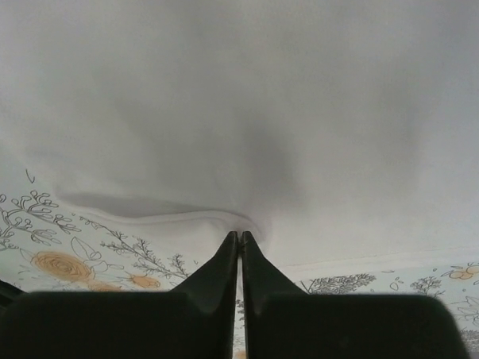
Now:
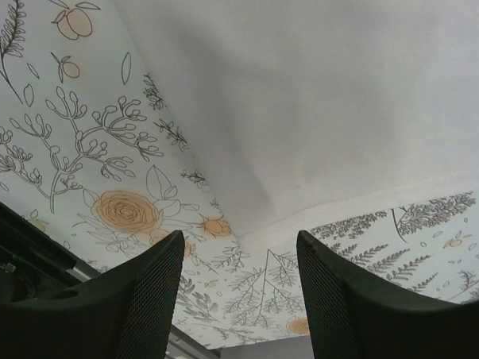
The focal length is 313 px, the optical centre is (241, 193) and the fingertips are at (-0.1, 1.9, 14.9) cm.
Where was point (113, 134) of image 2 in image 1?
[33, 214]
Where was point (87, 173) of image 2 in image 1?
[20, 238]
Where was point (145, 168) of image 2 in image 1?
[68, 238]
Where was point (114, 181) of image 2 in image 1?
[45, 245]
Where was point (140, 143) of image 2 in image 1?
[58, 221]
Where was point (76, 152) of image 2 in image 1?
[6, 224]
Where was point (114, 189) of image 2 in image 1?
[46, 250]
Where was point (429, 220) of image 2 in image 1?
[337, 288]
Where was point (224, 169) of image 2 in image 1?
[136, 243]
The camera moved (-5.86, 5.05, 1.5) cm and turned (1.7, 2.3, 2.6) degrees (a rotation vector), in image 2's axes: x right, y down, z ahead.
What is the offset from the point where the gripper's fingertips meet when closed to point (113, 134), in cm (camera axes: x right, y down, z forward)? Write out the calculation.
Match in image 1: (33, 214)
Lens distortion: small
With the camera's turn undone = (33, 214) rotated by (-1.7, -2.3, -2.6) degrees = (15, 234)
Disparity in y = 234 - 134 = 100 px
Pixels from centre = 234 - 193 = 41 px
Depth = (focal length * move down - pixels from centre * move ahead) / disparity = (313 * 5.05 - 41 * 1.5) / 100 = (1580.65 - 61.5) / 100 = 1519.15 / 100 = 15.2 cm
Right of the camera = (x - centre x) * depth / focal length = (113 - 241) * 15.2 / 313 = -6.2 cm
Down from the camera = (y - centre y) * depth / focal length = (134 - 193) * 15.2 / 313 = -2.9 cm
From the fingertips = (right, down, depth) - fingertips = (-6.2, -2.9, 15.2) - (-0.1, 1.9, 14.9) = (-6.1, -4.8, 0.3) cm
If I closed now, would that point be between the fingertips? no
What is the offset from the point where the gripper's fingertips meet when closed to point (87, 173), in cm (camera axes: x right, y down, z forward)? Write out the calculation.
Match in image 1: (20, 238)
Lens distortion: small
With the camera's turn undone = (20, 238) rotated by (-1.7, -2.3, -2.6) degrees = (2, 260)
Disparity in y = 260 - 173 = 87 px
Pixels from centre = 260 - 193 = 67 px
Depth = (focal length * move down - pixels from centre * move ahead) / disparity = (313 * 5.05 - 67 * 1.5) / 87 = (1580.65 - 100.5) / 87 = 1480.15 / 87 = 17.0 cm
Right of the camera = (x - centre x) * depth / focal length = (87 - 241) * 17.0 / 313 = -8.4 cm
Down from the camera = (y - centre y) * depth / focal length = (173 - 193) * 17.0 / 313 = -1.1 cm
From the fingertips = (right, down, depth) - fingertips = (-8.4, -1.1, 17.0) - (-0.1, 1.9, 14.9) = (-8.3, -3.0, 2.1) cm
If I closed now, would that point be between the fingertips? no
